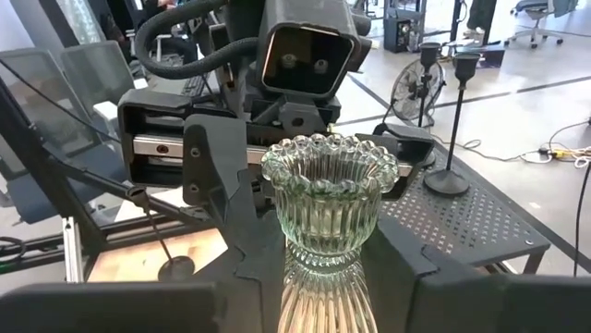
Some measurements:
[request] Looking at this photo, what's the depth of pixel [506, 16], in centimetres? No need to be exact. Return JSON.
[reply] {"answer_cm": 470}
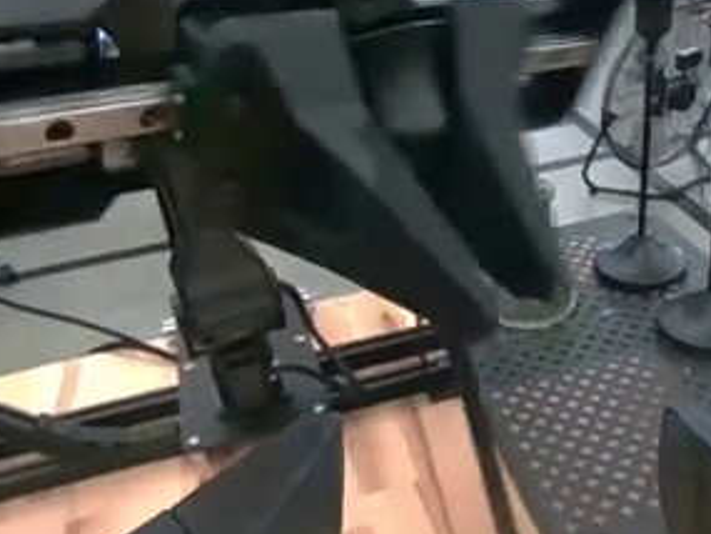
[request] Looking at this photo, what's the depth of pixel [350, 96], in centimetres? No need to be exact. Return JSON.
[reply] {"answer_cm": 19}
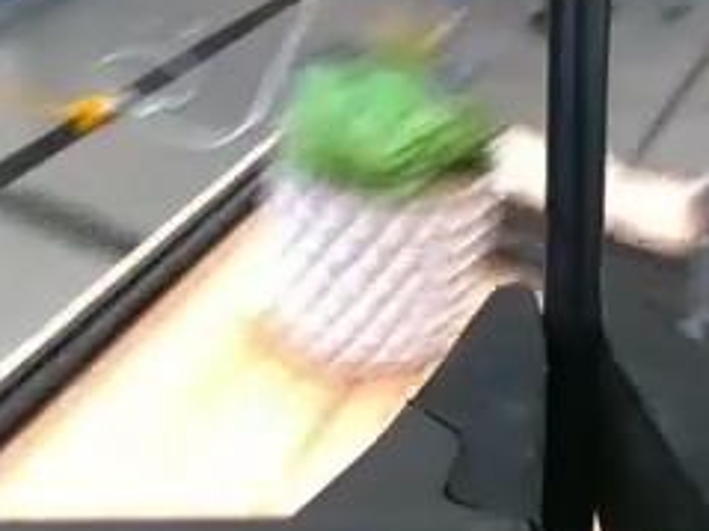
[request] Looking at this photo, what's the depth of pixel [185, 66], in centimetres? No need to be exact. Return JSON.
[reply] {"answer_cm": 266}
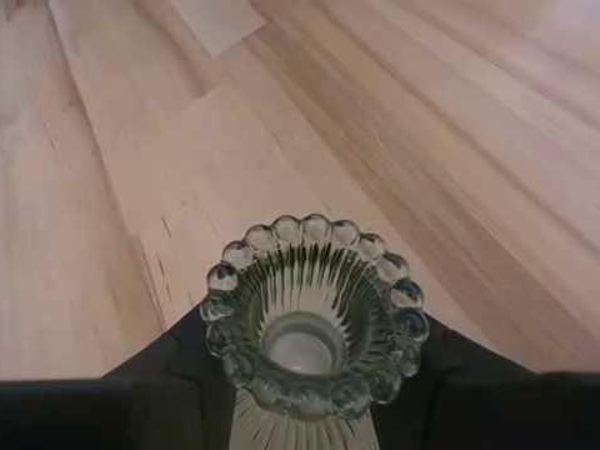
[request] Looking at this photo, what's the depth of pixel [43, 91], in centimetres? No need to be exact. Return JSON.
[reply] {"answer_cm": 29}
